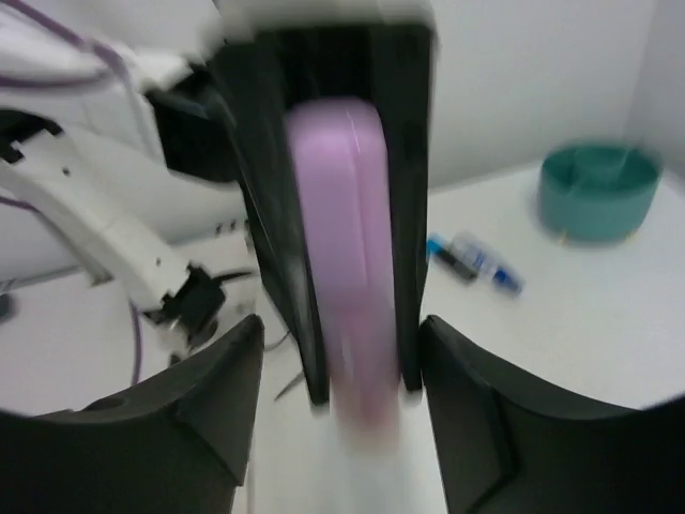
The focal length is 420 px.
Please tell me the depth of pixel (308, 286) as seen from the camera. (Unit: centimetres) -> 12.4 centimetres
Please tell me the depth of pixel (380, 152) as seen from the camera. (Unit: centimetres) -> 10.0 centimetres
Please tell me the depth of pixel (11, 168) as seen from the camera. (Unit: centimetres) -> 35.9 centimetres
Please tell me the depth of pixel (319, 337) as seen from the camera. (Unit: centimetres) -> 12.5 centimetres
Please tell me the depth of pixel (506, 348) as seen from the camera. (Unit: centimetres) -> 51.3 centimetres
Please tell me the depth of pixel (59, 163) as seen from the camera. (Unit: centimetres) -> 38.7 centimetres
